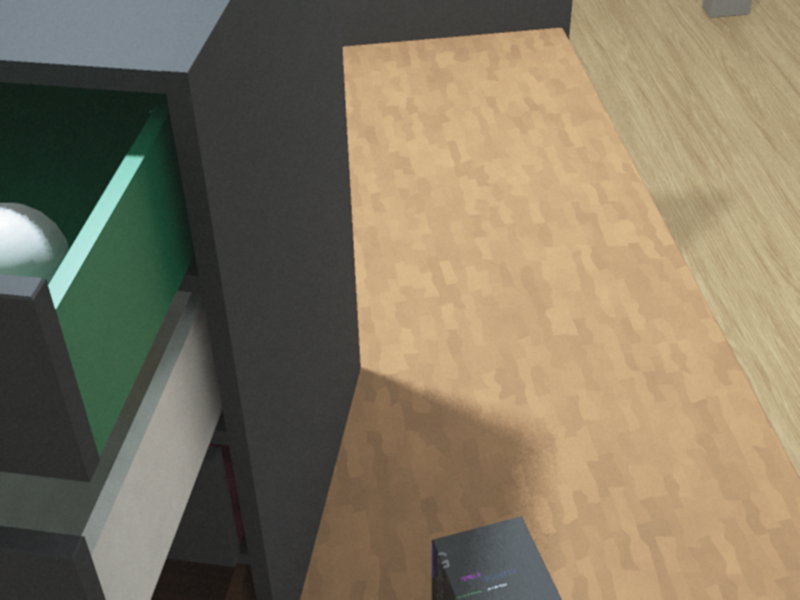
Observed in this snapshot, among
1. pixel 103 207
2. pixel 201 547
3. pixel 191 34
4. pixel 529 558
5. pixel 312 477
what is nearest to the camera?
pixel 103 207

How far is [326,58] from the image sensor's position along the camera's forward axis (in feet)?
2.47

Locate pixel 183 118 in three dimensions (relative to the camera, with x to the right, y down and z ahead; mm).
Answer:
(-96, -80, 497)

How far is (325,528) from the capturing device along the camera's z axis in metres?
0.88

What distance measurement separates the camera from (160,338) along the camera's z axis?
2.268ft

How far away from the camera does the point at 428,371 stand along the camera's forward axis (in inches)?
39.82

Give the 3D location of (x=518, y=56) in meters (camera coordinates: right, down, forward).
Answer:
(0.151, -0.310, 1.430)

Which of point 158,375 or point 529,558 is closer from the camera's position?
point 158,375

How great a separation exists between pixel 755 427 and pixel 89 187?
1.990ft

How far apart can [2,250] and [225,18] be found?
148mm

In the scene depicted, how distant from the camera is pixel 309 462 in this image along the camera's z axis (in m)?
0.82

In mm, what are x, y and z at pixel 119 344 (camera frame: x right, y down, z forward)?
(-121, 19, 483)

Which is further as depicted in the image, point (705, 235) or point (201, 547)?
point (705, 235)

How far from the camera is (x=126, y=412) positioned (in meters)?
0.65

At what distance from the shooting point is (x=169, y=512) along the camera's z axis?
572mm

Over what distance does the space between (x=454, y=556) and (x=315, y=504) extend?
0.461 feet

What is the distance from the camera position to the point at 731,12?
288.4 centimetres

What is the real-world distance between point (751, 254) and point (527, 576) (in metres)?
1.57

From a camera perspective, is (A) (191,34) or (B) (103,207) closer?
(B) (103,207)

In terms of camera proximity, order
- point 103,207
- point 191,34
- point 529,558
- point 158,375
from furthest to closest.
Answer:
point 529,558 > point 158,375 > point 191,34 > point 103,207

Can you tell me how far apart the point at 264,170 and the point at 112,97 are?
0.13 meters

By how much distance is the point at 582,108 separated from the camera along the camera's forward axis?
1.33 metres

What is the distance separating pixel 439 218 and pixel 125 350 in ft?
2.35
